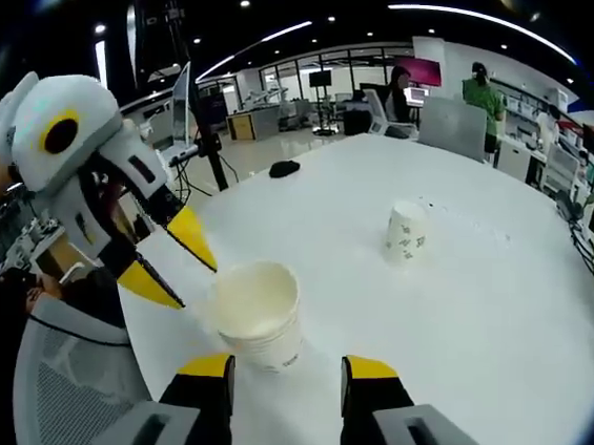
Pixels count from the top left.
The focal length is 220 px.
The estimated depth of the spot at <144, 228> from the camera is 165.4 centimeters.
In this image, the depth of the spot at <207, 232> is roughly 44.5 centimeters.
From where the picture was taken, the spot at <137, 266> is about 11.7 centimeters away.
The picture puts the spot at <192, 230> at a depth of 13.7 centimeters.
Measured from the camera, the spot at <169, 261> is 37.8 centimeters away.
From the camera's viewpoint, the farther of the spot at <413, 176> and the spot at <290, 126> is the spot at <290, 126>.
